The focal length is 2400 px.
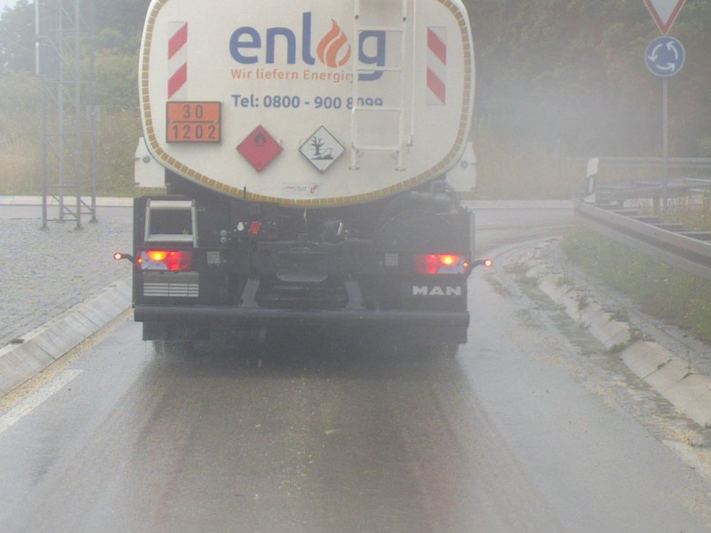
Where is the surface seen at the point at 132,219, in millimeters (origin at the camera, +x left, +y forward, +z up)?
(1567, 16818, 329)

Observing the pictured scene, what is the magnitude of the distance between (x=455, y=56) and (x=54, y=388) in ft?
11.9

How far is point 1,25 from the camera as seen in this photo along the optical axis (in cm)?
1380

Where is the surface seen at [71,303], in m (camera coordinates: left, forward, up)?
(1.66, 13.96, -0.22)

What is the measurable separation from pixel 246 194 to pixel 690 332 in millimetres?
4950

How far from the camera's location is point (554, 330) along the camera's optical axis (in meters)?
16.8

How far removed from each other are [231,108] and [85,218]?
4.23 ft

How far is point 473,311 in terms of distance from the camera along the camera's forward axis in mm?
16874

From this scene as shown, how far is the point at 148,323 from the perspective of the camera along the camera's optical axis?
659 inches

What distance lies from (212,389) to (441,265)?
6.08ft

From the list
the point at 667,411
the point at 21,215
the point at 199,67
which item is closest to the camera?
the point at 21,215

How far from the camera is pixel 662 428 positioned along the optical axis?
14597mm

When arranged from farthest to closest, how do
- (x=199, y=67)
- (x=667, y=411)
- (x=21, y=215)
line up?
(x=199, y=67) → (x=667, y=411) → (x=21, y=215)

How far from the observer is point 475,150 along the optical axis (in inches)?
663

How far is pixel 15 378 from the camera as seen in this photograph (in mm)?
13906

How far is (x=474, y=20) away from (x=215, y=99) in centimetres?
191

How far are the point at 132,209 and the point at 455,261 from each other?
90.9 inches

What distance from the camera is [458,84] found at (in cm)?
1691

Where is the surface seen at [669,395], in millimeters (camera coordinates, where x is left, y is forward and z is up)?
(-2156, 16595, -882)

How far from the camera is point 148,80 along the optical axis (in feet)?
55.1

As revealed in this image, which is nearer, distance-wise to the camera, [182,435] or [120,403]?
[120,403]

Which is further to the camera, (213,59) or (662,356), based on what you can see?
(662,356)
